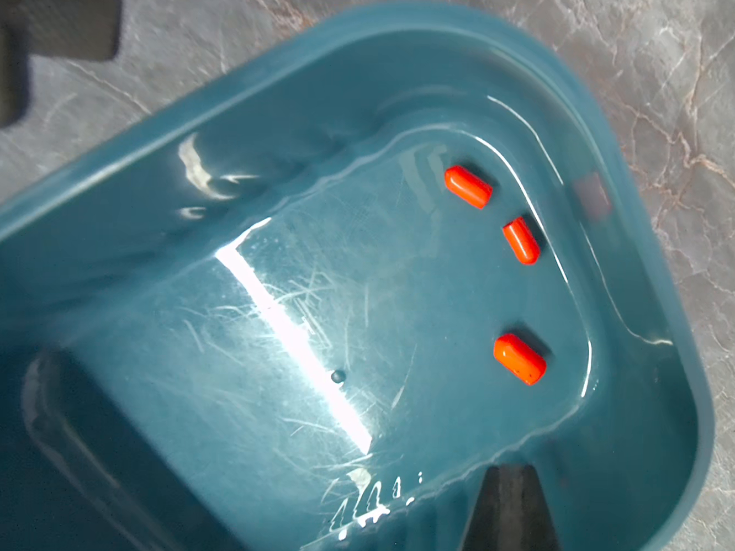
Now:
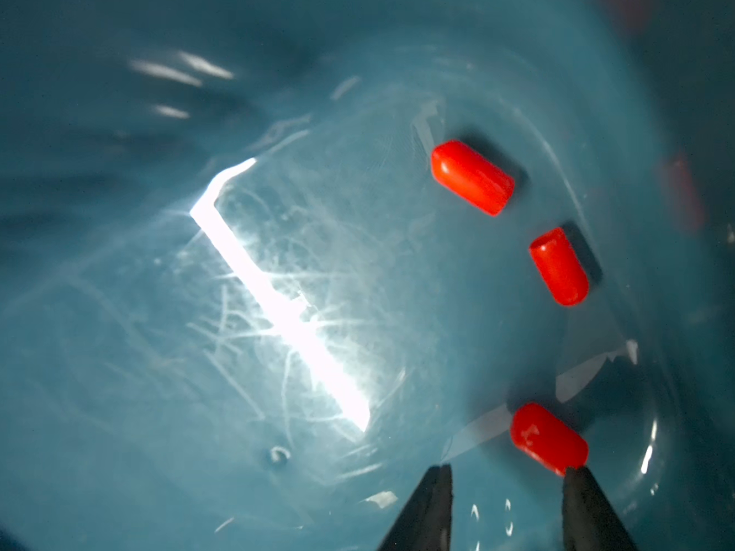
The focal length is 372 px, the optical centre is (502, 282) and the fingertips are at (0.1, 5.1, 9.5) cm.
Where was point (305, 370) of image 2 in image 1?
[361, 313]
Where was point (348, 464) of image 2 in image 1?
[386, 381]
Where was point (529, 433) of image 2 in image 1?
[505, 355]
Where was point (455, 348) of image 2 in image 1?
[458, 296]
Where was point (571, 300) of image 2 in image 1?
[529, 261]
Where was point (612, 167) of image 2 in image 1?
[549, 178]
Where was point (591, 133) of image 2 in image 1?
[535, 159]
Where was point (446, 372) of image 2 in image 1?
[452, 313]
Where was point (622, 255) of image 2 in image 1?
[558, 231]
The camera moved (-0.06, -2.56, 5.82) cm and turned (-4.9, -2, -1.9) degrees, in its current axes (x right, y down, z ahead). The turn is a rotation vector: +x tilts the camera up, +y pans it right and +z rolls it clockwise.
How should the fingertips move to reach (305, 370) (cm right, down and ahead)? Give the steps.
Same point in image 1: (361, 313)
Lens distortion: small
With the camera's turn undone = (361, 313) rotated by (4.9, 2, 1.9) degrees = (376, 277)
Parallax in y = 277 − 370 = -93 px
Pixels from centre = 277 − 282 = -5 px
Depth = (focal length × move down − pixels from centre × move ahead) ÷ parallax = (372 × (-2.56) − (-5) × 5.82) ÷ (-93) = (-952.32 − (-29.1)) ÷ (-93) = -923.22 ÷ (-93) = 9.9 cm
Right of the camera ≈ -5.3 cm
Down from the camera ≈ 2.2 cm
Offset = (right, down, depth) − fingertips = (-5.3, 2.2, 9.9) − (0.1, 5.1, 9.5) = (-5.4, -2.9, 0.4) cm
Between the fingers? no
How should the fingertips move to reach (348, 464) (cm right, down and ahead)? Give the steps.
Same point in image 1: (386, 381)
Lens distortion: small
With the camera's turn undone = (386, 381) rotated by (4.9, 2, 1.9) degrees = (399, 343)
Parallax in y = 343 − 464 = -121 px
Pixels from centre = 343 − 282 = 61 px
Depth = (focal length × move down − pixels from centre × move ahead) ÷ parallax = (372 × (-2.56) − 61 × 5.82) ÷ (-121) = (-952.32 − 355.02) ÷ (-121) = -1307.34 ÷ (-121) = 10.8 cm
Right of the camera ≈ -4.5 cm
Down from the camera ≈ 5.0 cm
Offset = (right, down, depth) − fingertips = (-4.5, 5.0, 10.8) − (0.1, 5.1, 9.5) = (-4.6, -0.1, 1.3) cm
Between the fingers? maybe
